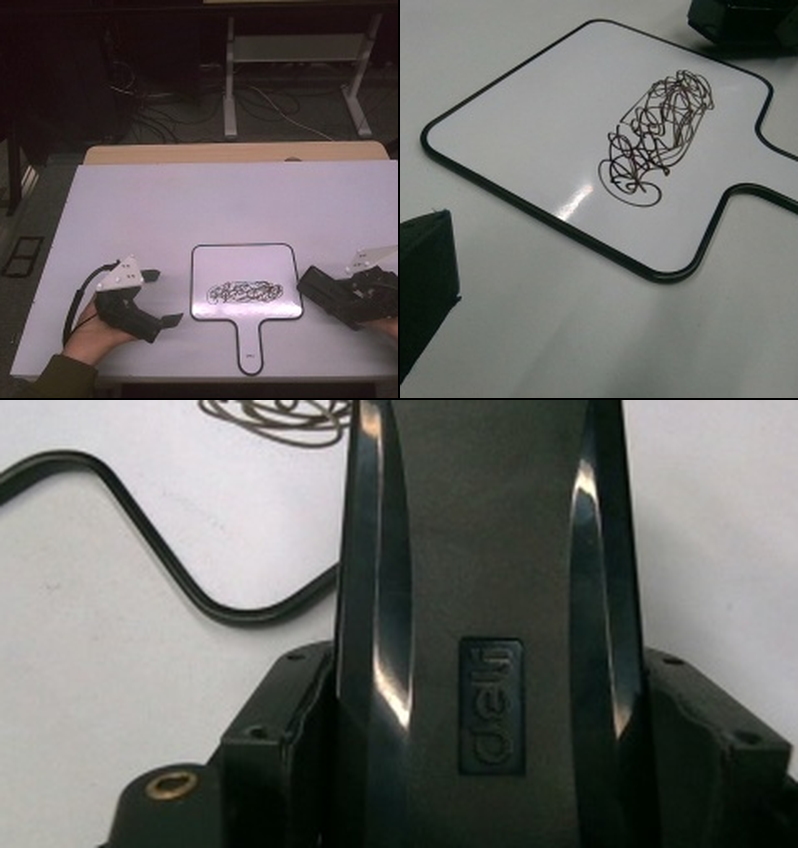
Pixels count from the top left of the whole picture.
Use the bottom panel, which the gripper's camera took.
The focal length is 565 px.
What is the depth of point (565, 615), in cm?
7.9
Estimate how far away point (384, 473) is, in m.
0.085
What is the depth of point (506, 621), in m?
0.079
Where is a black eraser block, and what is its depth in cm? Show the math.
Location: (491, 652)
Opposite edges: (337, 657), (641, 657)
Apparent span = 641 - 337 = 304 px
Real span ≈ 4.2 cm
Distance = focal length · real span / apparent span = 565 · 4.2 / 304 = 7.8 cm
